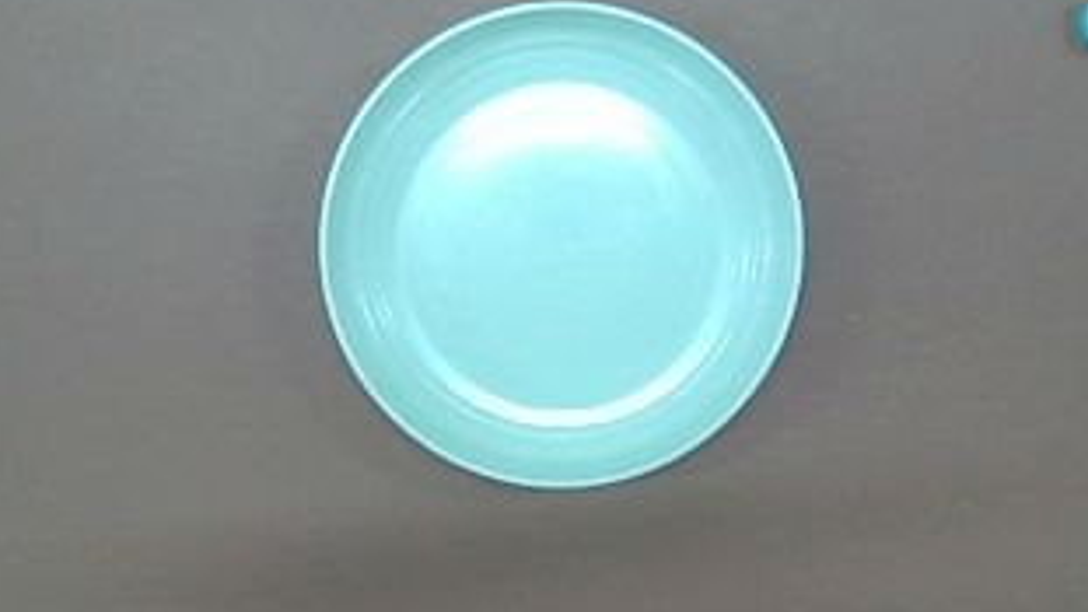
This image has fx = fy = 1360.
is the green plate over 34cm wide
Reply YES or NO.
NO.
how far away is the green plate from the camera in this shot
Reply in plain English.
Its depth is about 57.1cm.
